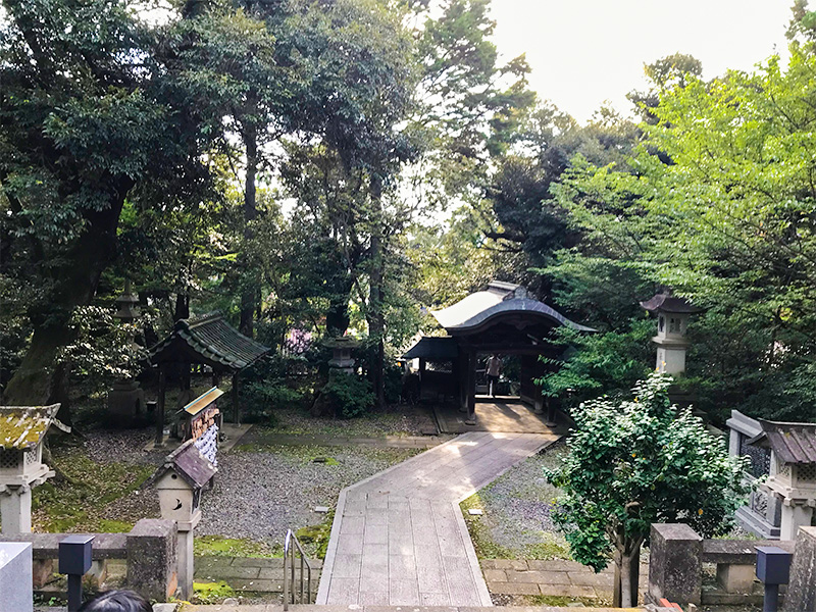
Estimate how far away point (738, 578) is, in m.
5.309
